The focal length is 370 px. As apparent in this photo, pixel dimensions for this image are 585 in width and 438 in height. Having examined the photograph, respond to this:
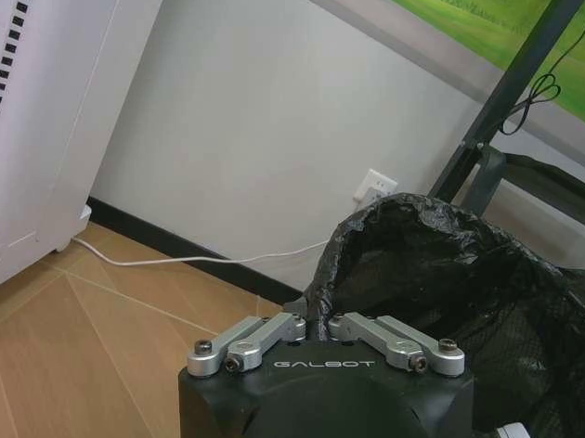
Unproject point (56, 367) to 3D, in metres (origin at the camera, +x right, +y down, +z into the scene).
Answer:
(-0.332, 0.208, 0.508)

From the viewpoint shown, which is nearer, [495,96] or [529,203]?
[495,96]

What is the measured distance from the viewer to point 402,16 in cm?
80.8

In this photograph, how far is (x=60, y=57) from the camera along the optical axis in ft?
1.337

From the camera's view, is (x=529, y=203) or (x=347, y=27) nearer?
(x=347, y=27)

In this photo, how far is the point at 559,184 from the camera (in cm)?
63.5

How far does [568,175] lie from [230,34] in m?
0.713

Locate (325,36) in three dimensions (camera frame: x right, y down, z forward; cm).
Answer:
(7.3, -40.4, 81.3)

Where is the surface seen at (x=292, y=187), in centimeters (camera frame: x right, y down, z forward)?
(-0.1, -7.6, 90.3)

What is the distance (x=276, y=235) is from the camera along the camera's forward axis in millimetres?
934

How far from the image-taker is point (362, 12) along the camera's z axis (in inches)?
31.59

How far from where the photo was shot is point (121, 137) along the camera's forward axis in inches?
33.59

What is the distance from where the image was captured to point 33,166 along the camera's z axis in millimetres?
462

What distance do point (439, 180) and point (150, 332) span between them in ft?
2.212

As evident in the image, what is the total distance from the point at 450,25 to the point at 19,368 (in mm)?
1015

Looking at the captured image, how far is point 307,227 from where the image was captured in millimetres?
933

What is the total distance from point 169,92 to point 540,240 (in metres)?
1.022

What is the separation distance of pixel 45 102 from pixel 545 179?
2.559ft

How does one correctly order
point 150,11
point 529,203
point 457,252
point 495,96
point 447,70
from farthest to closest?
point 529,203, point 447,70, point 495,96, point 150,11, point 457,252

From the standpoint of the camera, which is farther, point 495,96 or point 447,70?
point 447,70

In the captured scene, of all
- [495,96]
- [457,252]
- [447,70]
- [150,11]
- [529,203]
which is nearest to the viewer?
[457,252]

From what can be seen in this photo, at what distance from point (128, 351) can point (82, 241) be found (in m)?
0.334

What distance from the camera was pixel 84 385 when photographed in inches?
19.82
